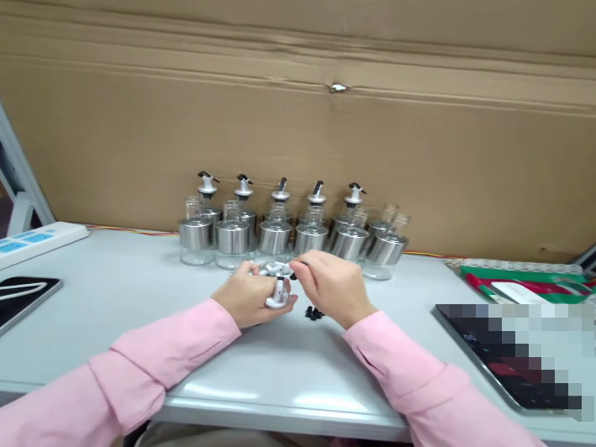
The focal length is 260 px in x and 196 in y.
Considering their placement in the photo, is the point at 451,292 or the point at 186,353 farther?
the point at 451,292

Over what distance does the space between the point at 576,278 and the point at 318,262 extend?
60.4cm

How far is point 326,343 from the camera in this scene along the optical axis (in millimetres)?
303

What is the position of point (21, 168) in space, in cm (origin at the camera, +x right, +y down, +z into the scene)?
(-50.1, -13.1, 45.4)

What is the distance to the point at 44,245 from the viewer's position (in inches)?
16.08

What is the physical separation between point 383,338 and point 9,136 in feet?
2.227

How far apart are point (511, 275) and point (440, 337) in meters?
0.292

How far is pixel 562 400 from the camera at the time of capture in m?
0.273

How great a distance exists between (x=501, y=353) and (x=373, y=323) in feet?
0.597

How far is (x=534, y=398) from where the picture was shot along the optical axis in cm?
27.0

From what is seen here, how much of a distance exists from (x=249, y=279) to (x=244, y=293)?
0.023 metres

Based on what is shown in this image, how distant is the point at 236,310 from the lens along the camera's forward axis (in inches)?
10.57

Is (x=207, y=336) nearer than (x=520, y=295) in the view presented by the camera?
Yes

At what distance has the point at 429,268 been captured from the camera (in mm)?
528

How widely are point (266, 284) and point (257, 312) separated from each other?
4.1 centimetres

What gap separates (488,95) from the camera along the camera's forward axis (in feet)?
1.420

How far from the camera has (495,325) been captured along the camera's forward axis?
1.112ft

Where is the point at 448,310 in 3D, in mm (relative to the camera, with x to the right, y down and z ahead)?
(214, 166, 384)

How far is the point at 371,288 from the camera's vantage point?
1.490ft

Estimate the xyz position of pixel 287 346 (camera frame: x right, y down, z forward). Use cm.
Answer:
(-1.3, 19.1, 29.3)

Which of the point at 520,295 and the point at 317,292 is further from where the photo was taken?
the point at 520,295
